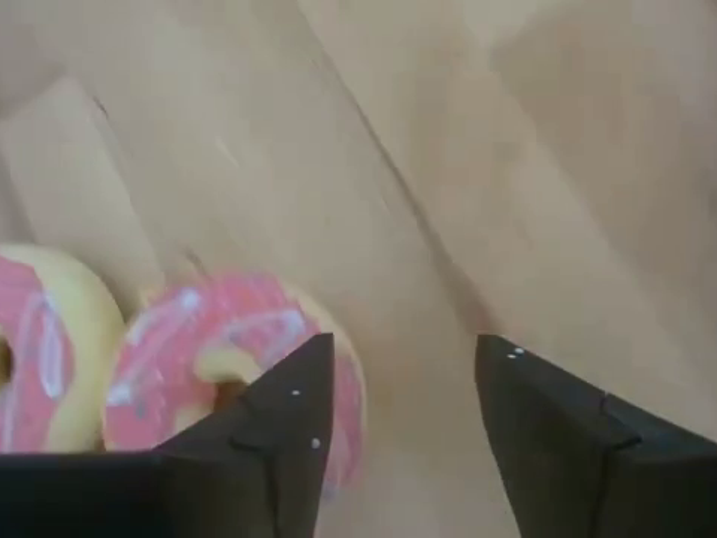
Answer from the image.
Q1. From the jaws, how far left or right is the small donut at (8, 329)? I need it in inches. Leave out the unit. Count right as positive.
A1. -4.8

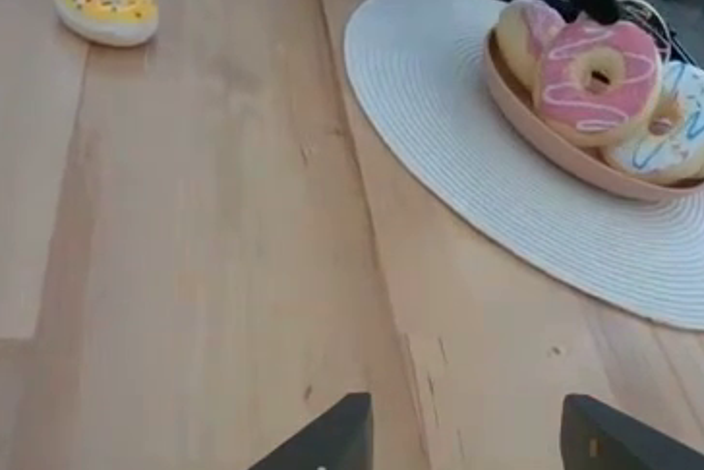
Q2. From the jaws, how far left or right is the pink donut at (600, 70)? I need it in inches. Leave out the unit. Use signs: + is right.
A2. +4.2

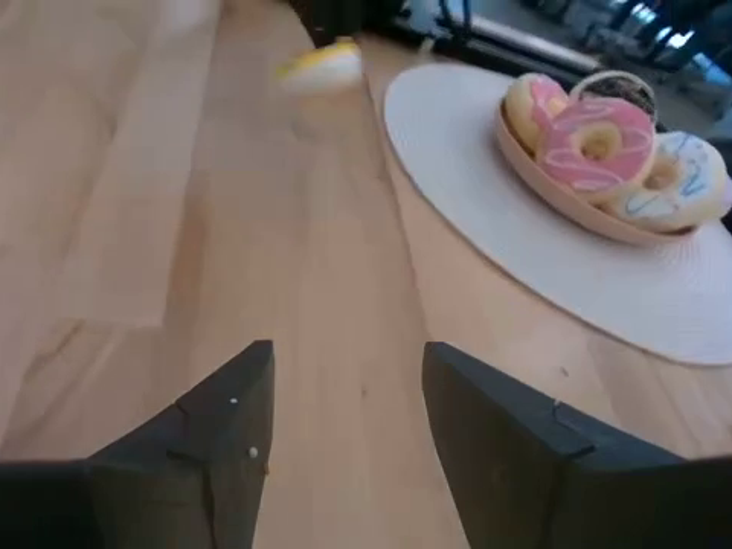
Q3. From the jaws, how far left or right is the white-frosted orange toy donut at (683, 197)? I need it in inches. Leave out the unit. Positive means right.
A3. +10.5

